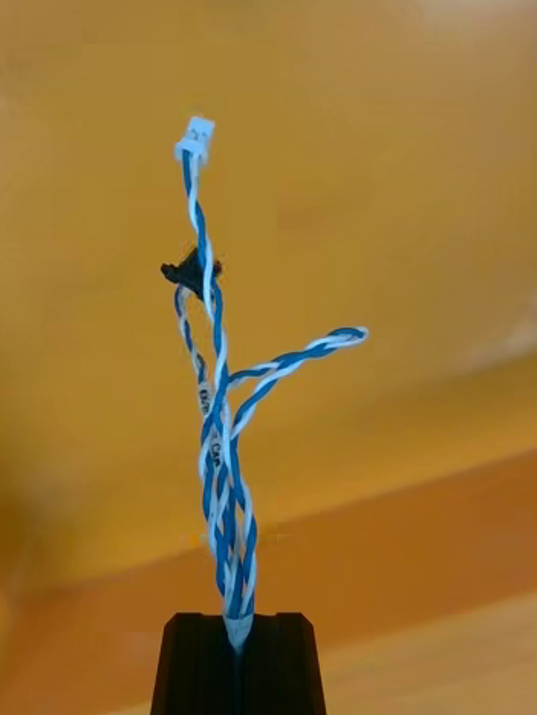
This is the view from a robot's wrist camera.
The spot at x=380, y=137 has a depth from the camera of 208 mm.
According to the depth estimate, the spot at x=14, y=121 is 190 mm from the camera.
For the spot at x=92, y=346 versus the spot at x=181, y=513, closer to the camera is the spot at x=92, y=346.
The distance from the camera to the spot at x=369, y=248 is 223 mm.
